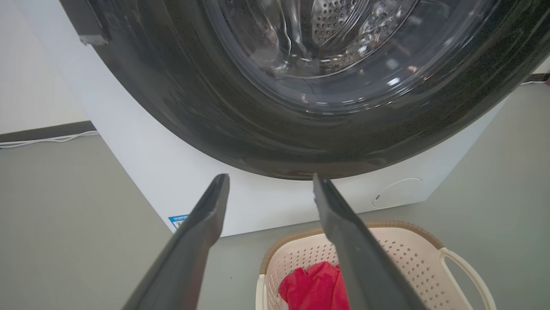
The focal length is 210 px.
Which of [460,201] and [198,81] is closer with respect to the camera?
[198,81]

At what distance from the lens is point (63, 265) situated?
493mm

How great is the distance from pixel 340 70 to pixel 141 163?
30.5 centimetres

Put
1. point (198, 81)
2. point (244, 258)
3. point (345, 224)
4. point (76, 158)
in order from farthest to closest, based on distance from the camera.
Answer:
point (76, 158) → point (244, 258) → point (198, 81) → point (345, 224)

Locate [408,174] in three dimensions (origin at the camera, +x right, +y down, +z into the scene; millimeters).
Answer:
(287, 53, 438)

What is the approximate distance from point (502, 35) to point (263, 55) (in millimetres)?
281

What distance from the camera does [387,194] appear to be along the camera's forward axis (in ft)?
1.585

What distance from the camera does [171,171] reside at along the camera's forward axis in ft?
1.020

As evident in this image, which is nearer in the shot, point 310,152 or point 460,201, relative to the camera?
point 310,152

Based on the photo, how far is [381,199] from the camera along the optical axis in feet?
1.621

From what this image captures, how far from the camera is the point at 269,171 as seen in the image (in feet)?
0.983

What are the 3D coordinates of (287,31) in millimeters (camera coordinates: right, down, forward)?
(19, -140, 251)

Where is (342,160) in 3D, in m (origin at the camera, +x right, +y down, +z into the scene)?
(0.105, 0.017, 0.314)

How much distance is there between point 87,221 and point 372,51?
2.624 ft

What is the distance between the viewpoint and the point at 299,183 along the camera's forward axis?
38.3cm

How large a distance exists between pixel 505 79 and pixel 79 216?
97.1 cm

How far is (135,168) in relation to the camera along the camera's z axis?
0.297 m

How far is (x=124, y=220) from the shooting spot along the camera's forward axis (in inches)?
22.80

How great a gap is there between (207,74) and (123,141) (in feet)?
0.474

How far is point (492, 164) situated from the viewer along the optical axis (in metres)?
0.638

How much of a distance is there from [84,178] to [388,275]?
957mm

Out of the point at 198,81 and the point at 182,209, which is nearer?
the point at 198,81

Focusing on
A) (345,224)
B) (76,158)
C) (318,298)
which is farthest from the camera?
(76,158)
